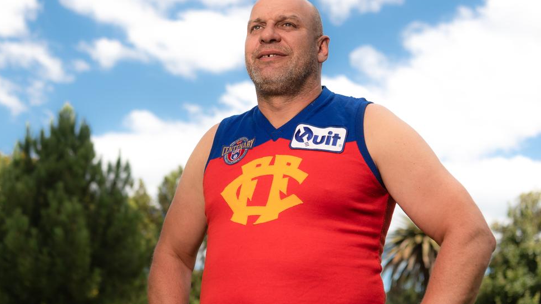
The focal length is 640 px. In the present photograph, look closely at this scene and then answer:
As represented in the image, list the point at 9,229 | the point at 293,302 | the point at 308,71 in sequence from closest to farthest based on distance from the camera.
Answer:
the point at 293,302 < the point at 308,71 < the point at 9,229

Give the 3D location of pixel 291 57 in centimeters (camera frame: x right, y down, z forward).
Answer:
(8, -38, 260)

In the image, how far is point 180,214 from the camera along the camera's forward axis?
2.86m

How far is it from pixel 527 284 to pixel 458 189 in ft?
90.4

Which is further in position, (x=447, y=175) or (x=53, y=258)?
(x=53, y=258)

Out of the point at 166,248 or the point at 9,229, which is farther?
the point at 9,229

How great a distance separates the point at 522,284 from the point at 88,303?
58.3 ft

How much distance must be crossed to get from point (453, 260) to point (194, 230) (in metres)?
1.20

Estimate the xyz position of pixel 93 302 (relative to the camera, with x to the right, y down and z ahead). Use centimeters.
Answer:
(-593, 503, 2139)

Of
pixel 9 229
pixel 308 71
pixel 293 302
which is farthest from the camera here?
pixel 9 229

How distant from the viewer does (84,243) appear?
67.4 ft

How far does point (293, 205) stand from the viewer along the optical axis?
2.23 metres

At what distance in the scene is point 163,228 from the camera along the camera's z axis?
281 cm

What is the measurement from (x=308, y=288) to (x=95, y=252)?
69.2 ft

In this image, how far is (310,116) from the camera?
248cm

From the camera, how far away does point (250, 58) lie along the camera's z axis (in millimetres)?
2673

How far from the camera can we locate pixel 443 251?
210 cm

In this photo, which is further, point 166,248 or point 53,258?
point 53,258

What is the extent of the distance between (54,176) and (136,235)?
3.49 m

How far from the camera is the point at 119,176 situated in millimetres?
23673

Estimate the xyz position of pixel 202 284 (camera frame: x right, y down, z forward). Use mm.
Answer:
(-269, 525, 2532)

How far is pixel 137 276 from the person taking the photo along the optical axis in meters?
23.1

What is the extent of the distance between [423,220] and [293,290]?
0.53 metres
